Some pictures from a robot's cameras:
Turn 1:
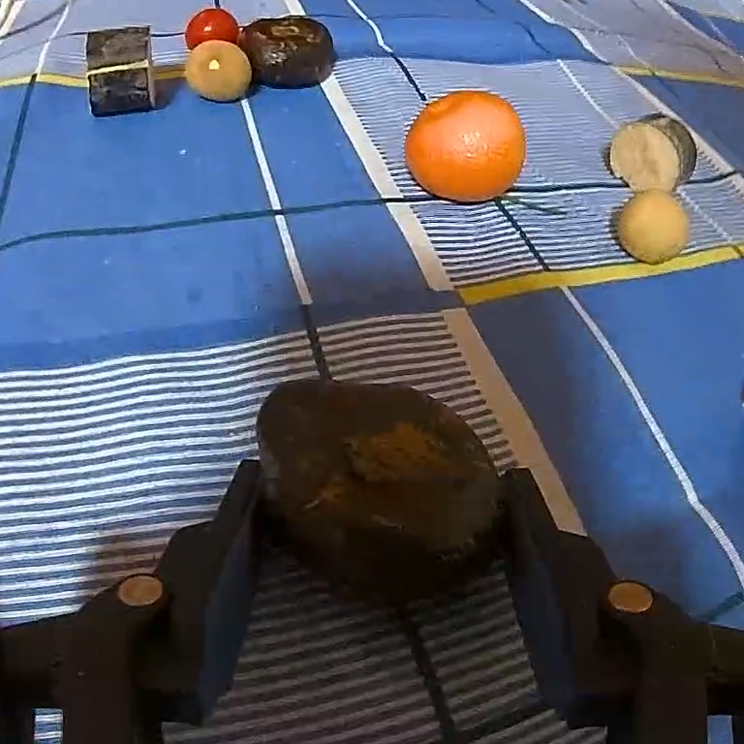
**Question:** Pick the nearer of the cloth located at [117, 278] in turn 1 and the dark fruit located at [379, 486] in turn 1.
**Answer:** the dark fruit

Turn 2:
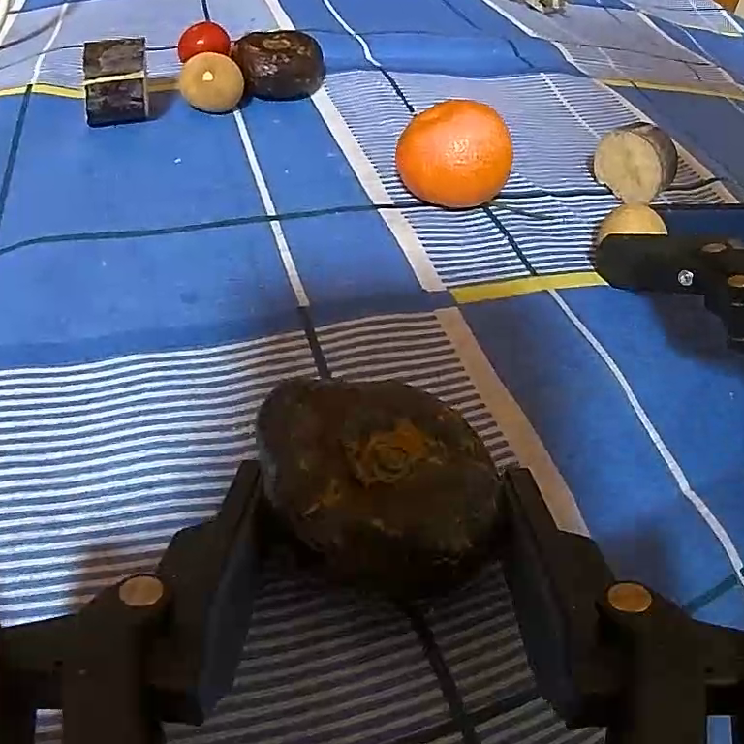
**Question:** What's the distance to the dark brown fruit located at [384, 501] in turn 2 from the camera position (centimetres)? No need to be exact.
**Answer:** 10 cm

